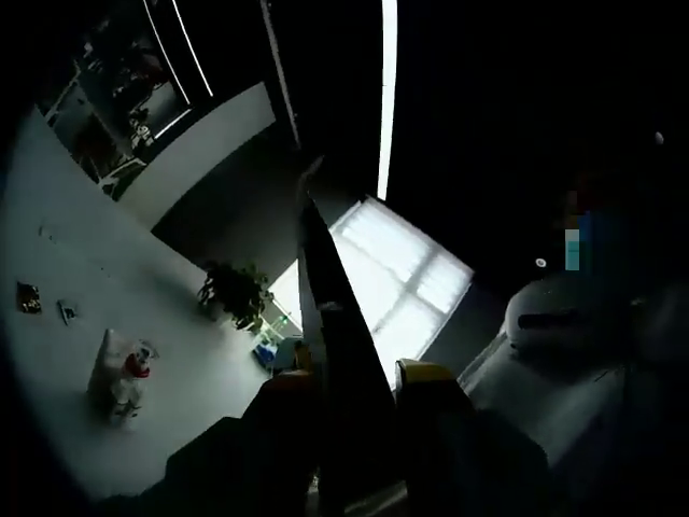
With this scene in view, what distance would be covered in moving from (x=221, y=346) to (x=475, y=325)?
244.9 centimetres

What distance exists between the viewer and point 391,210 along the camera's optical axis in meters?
2.906

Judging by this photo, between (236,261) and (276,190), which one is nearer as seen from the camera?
(236,261)

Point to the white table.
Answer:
(65, 269)

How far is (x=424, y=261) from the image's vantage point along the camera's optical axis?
8.594 feet

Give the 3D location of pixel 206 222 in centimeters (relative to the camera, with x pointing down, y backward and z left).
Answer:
(-50.4, -273.9, 201.4)

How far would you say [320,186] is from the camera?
10.138 ft

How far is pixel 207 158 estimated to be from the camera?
2336 mm

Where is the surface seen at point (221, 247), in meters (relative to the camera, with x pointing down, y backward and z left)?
(-0.142, -2.621, 1.650)

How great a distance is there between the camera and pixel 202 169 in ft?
7.835

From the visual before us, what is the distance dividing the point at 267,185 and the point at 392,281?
216.4 centimetres

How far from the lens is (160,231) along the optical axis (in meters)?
2.639

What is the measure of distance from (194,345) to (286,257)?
80.38 inches

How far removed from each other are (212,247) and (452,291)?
304.9 centimetres

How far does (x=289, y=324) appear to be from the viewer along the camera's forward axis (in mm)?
2314

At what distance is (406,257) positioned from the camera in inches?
104.44

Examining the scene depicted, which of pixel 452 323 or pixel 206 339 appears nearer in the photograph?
pixel 206 339

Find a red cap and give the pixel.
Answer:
(136, 368)

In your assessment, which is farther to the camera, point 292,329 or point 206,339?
point 292,329
